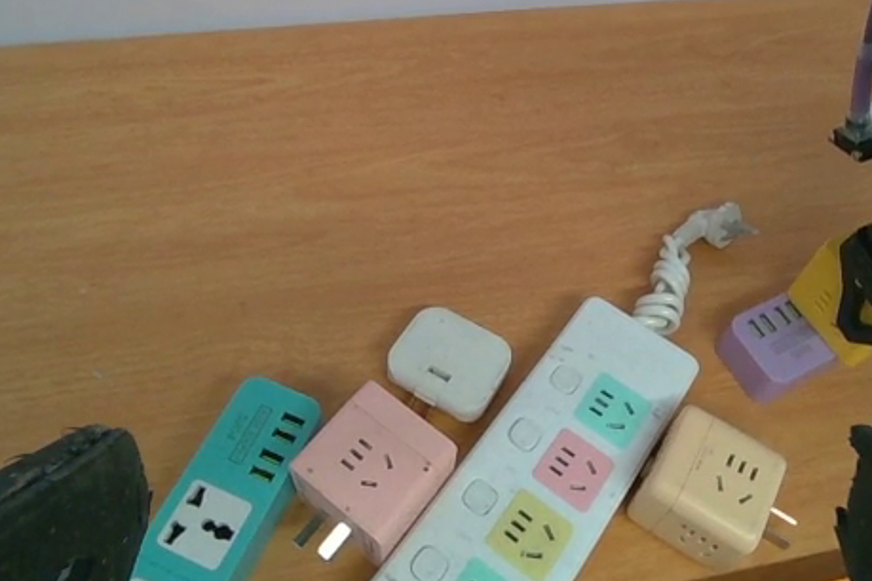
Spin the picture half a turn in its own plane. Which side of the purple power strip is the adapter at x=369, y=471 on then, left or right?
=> right
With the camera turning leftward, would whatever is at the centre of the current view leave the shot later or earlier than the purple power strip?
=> later
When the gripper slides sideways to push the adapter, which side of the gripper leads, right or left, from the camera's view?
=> left
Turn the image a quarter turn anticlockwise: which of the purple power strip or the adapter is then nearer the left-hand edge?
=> the purple power strip
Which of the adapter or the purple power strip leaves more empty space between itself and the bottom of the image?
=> the purple power strip
